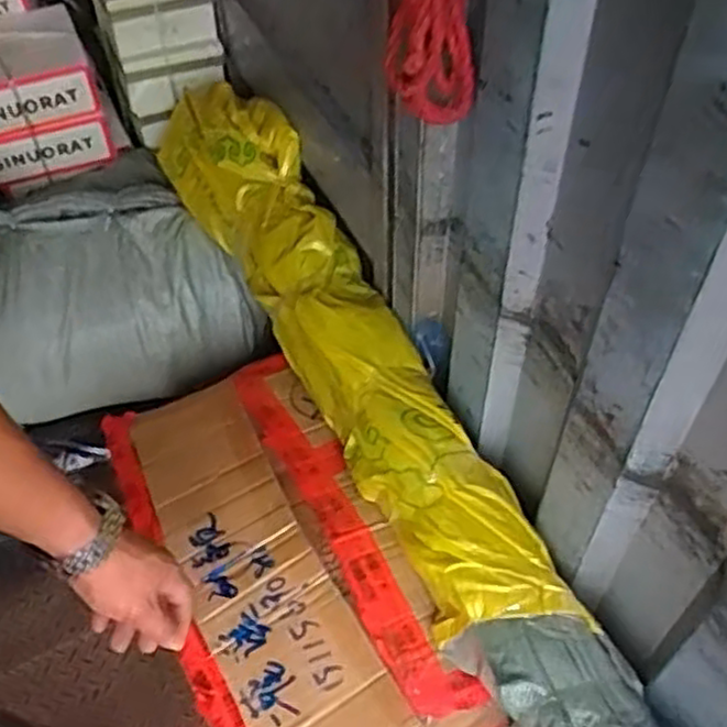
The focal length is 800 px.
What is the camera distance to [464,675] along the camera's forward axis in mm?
806

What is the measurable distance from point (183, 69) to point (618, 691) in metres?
1.093

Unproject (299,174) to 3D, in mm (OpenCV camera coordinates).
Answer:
(-88, -262, 1111)

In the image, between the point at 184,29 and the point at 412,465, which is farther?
the point at 184,29

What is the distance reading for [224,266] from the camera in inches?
47.92

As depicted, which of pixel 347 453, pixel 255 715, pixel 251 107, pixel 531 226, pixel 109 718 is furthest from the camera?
pixel 109 718

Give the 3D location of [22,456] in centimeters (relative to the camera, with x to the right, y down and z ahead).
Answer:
(-21.4, 5.9, 50.1)

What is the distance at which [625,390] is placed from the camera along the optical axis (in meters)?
0.574

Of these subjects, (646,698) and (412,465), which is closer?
(646,698)

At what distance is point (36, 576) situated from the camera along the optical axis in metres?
1.371

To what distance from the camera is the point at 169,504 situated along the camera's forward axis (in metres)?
0.957

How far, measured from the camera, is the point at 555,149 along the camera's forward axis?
0.573 metres

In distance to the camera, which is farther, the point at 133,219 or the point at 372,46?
the point at 133,219

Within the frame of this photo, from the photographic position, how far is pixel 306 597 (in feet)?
2.818

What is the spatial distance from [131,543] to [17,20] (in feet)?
3.428

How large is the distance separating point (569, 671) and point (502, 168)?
434 millimetres

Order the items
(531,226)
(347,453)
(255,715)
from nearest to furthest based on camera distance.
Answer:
(531,226)
(255,715)
(347,453)

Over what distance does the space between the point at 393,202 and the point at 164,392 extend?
56.1cm

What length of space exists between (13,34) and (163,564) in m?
1.028

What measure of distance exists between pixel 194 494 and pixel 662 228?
2.191ft

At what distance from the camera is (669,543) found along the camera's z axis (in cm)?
63.0

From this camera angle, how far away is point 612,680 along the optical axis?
685mm

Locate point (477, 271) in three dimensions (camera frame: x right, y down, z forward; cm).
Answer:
(10.4, -8.4, 72.6)
